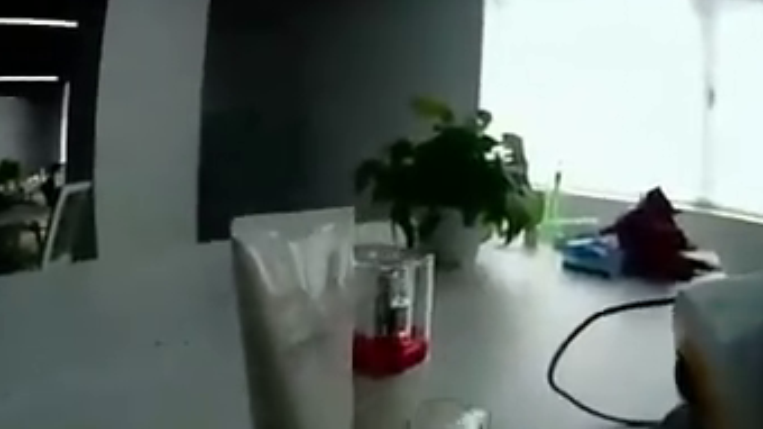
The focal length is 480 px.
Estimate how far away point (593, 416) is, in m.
0.395
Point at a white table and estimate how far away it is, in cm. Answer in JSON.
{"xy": [52, 412], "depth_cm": 32.3}
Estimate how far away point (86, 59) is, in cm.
216.8
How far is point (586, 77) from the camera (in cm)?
211.3
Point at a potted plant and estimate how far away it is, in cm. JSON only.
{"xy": [456, 165], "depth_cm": 90.9}
